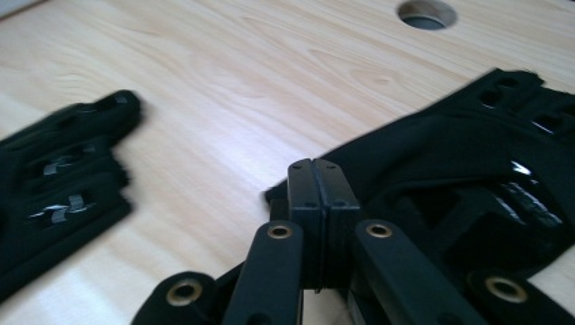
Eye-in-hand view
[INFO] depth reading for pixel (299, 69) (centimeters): 22.1
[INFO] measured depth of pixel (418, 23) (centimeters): 25.5
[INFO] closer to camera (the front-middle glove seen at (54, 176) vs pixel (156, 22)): front-middle glove seen at (54, 176)
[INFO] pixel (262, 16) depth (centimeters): 26.5
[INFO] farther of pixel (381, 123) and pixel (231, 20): pixel (231, 20)
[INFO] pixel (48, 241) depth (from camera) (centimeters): 13.8
